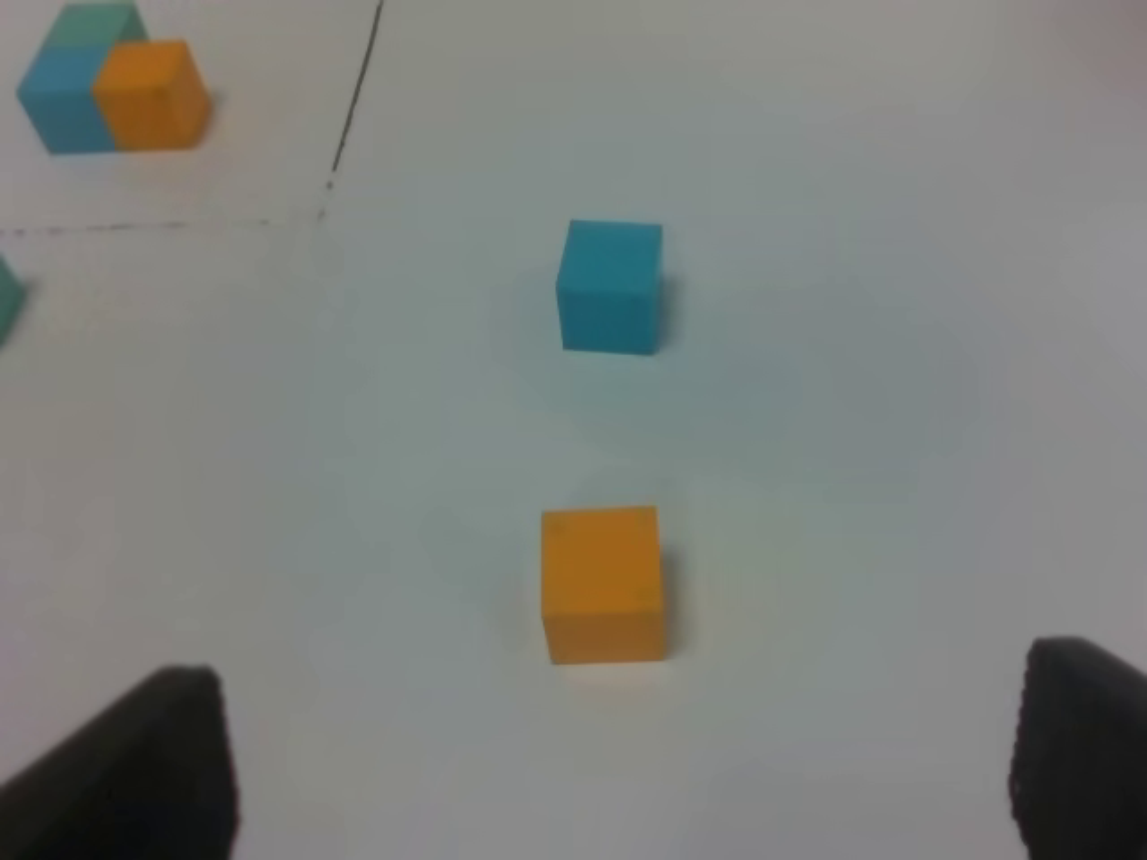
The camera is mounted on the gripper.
Is the loose blue cube at column 610, row 285 too wide for a 2cm grip? (Y/N) Answer: Y
Relative to the loose blue cube at column 610, row 285, is the loose orange cube at column 604, row 581 up or down in the image? Answer: down
